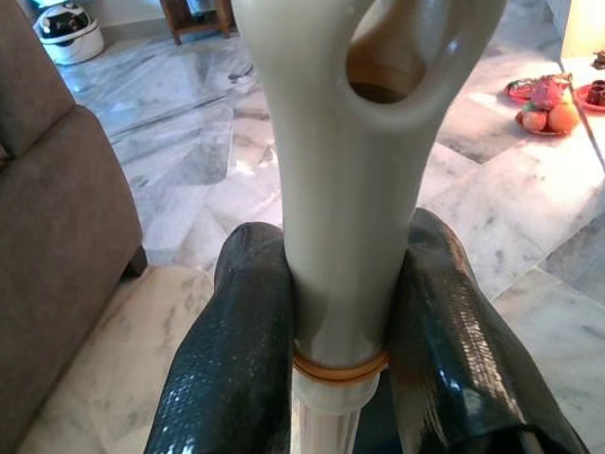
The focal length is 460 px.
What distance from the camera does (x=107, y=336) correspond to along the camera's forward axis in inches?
40.88

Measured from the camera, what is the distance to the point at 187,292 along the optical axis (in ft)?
3.574

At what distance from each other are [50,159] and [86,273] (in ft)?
0.755

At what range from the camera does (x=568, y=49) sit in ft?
4.757

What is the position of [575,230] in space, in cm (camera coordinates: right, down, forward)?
(58.6, 0.7, 98.7)

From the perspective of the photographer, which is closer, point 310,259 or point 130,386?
point 310,259

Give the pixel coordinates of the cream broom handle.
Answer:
(357, 119)

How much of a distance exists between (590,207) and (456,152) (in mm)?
363

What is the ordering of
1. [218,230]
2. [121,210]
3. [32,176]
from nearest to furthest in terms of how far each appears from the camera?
[32,176] → [121,210] → [218,230]

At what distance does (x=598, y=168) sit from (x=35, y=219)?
1229 millimetres

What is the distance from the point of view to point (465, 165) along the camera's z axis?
3.999 feet

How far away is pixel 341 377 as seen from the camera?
93mm

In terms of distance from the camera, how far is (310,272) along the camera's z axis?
3.01 inches

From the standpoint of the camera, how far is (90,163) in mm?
896

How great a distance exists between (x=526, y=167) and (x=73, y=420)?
1.170 meters

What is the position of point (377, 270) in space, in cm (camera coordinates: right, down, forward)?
(1.2, 0.7, 7.5)

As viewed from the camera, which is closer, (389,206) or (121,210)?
(389,206)

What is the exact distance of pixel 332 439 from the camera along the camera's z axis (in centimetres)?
12.2
